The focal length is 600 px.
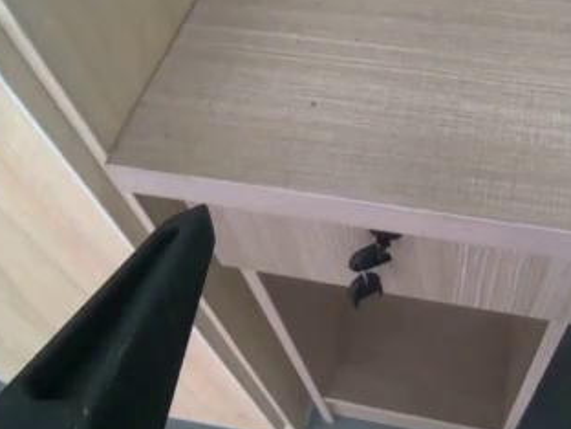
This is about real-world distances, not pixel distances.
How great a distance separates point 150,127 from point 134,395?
1.130 ft

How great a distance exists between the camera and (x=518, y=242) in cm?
33.9

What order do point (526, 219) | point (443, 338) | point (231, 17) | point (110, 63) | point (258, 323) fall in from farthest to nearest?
point (443, 338)
point (258, 323)
point (231, 17)
point (110, 63)
point (526, 219)

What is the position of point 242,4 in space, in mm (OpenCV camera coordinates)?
(-31, -160, 476)

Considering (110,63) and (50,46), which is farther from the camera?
(110,63)

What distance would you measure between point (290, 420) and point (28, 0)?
722 mm

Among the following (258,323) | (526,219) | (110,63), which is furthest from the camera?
(258,323)

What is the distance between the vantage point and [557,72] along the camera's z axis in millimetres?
383

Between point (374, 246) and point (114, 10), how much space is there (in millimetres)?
223

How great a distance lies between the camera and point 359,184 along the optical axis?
1.187 feet

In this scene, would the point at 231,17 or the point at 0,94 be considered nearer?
the point at 0,94

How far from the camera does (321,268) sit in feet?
1.570

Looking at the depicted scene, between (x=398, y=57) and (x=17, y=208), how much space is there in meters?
0.295

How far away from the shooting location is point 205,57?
449mm

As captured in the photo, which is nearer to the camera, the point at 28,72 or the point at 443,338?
the point at 28,72

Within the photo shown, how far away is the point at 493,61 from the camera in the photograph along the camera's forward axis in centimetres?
39.9

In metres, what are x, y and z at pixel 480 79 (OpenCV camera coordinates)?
(0.132, -0.091, 0.392)

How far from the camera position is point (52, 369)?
91mm

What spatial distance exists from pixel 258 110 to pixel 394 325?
617 mm

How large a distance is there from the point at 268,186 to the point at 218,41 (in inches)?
5.59

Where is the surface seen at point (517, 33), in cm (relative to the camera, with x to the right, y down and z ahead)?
(16.5, -12.9, 41.0)

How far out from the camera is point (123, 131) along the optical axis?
0.425 metres

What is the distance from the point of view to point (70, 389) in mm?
90
